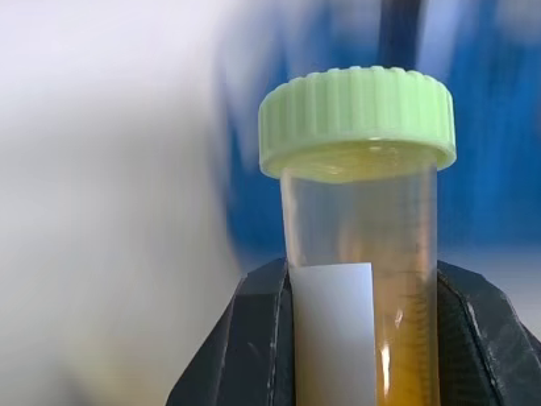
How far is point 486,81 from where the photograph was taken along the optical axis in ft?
0.566

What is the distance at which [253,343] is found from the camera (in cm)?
6.8

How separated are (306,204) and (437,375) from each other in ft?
0.111

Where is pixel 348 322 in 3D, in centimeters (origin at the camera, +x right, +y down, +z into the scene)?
(1.1, 1.7, 7.4)

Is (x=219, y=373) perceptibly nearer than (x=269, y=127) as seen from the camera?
Yes

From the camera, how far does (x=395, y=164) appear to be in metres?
0.081

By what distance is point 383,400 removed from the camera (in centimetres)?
7.4

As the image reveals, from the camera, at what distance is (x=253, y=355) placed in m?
0.066

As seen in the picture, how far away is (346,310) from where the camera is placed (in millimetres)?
75

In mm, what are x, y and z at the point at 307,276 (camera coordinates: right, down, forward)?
(6, 11, 80)

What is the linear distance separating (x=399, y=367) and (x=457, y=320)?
1.1 centimetres

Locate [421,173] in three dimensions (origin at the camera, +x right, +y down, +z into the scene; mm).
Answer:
(25, -5, 83)

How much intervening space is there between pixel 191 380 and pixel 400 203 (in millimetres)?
41

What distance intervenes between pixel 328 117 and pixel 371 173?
0.036 ft

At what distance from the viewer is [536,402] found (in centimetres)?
5.7

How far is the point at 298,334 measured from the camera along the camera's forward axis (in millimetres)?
79

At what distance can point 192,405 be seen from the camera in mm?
62

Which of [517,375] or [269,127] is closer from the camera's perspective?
[517,375]

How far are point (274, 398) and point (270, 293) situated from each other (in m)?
0.021
